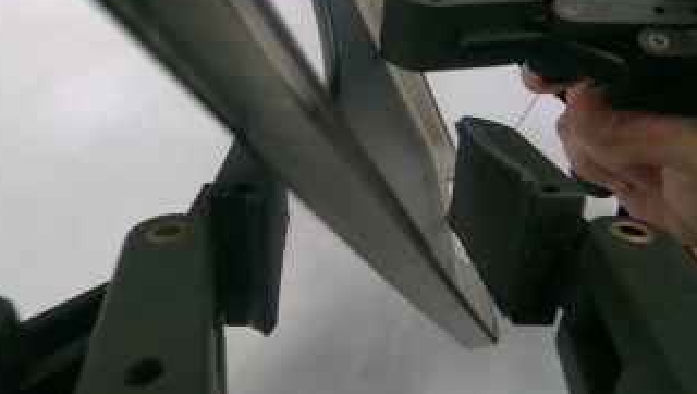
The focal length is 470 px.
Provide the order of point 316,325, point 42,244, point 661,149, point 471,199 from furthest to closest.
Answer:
point 316,325 → point 42,244 → point 661,149 → point 471,199

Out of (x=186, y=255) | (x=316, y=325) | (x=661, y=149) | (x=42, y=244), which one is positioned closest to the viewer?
(x=186, y=255)

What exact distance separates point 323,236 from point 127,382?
19.8 centimetres

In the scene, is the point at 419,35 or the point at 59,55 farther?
the point at 59,55

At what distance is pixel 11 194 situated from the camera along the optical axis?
0.627 ft

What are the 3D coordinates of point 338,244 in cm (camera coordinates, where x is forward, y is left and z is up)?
(25.1, 0.5, -2.5)

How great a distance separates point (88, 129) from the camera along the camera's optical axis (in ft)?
0.724

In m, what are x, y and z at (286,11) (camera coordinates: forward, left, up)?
(0.334, 0.044, 0.131)

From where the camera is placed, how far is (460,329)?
0.456ft

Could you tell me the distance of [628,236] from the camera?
0.080 meters

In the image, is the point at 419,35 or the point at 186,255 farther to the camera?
the point at 419,35

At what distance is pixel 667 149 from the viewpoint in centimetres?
14.4

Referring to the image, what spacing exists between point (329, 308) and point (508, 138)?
0.478ft

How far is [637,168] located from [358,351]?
0.142 metres

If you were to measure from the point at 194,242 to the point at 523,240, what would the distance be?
5.9cm

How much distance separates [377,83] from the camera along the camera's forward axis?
5.66 inches

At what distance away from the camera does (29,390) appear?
0.205 feet

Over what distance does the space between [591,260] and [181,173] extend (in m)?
0.197

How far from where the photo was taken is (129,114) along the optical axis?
0.773 feet

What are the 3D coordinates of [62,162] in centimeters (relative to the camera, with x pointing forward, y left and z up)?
(20.7, 12.7, 1.5)

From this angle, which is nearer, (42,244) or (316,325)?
(42,244)

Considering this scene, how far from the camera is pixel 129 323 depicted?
59 mm

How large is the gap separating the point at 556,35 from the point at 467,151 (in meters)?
0.044
